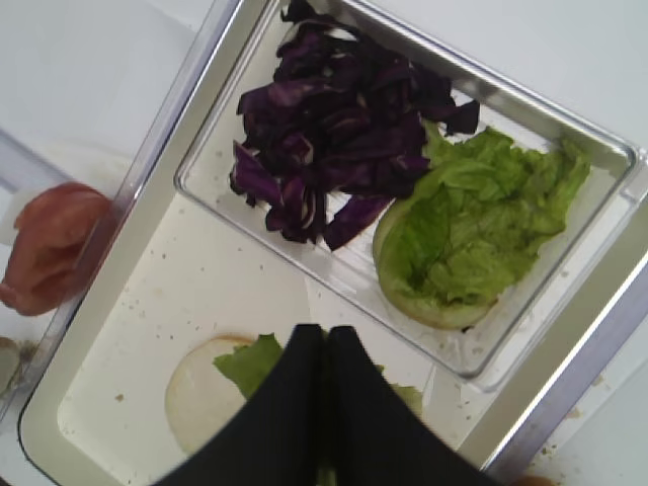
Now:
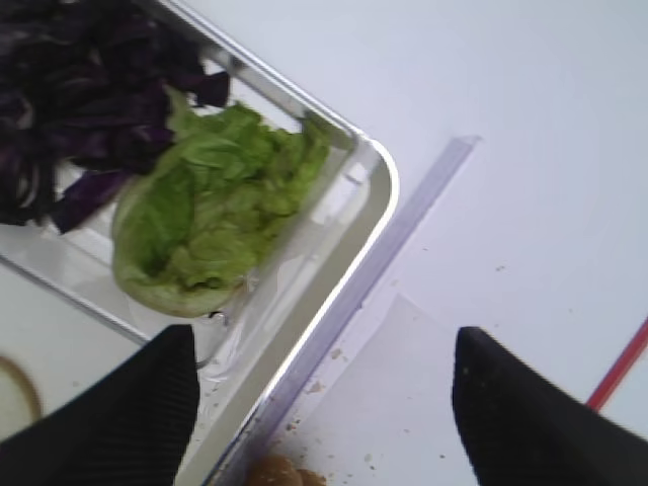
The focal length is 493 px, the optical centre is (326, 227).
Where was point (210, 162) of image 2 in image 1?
[466, 185]
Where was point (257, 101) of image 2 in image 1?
[507, 125]
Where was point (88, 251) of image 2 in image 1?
[353, 266]
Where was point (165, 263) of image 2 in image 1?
[424, 278]
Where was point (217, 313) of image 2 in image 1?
[469, 328]
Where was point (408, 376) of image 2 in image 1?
out of view
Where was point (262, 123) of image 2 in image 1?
[513, 145]
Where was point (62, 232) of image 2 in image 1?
[332, 249]
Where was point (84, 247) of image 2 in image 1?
[350, 263]
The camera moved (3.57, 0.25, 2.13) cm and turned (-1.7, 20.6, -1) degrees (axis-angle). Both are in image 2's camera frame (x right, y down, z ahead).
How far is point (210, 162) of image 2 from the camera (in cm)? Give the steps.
Same point in image 1: (466, 185)
Lens distortion: small
With the camera's turn undone = (466, 185) rotated by (1.7, -20.6, 1) degrees = (286, 173)
Parallax in x = 286 − 210 = 76 px
Pixels from centre = 286 − 326 = -40 px
Depth = (focal length × move right − pixels from centre × move ahead) ÷ parallax = (493 × 3.57 − (-40) × 2.13) ÷ 76 = (1760.01 − (-85.2)) ÷ 76 = 1845.21 ÷ 76 = 24.3 cm
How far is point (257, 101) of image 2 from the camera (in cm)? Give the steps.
Same point in image 1: (507, 125)
Lens distortion: small
With the camera's turn undone = (507, 125) rotated by (1.7, -20.6, 1) degrees = (324, 118)
Parallax in x = 324 − 257 = 67 px
Pixels from centre = 324 − 326 = -2 px
Depth = (focal length × move right − pixels from centre × move ahead) ÷ parallax = (493 × 3.57 − (-2) × 2.13) ÷ 67 = (1760.01 − (-4.26)) ÷ 67 = 1764.27 ÷ 67 = 26.3 cm
